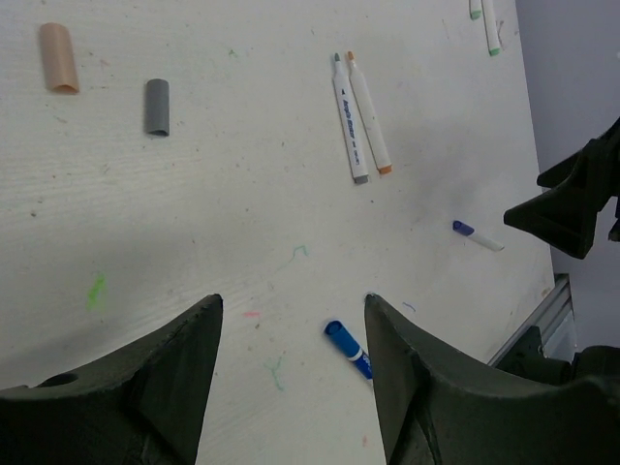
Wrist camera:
The estimated distance from the loose orange cap at pixel 57,58 to the grey cap at pixel 157,106 is 5 centimeters.
Comparing the loose orange cap at pixel 57,58 and the grey cap at pixel 157,106, the smaller distance from the camera belongs to the loose orange cap.
Judging from the image, the loose orange cap at pixel 57,58 is about 3 centimeters long.
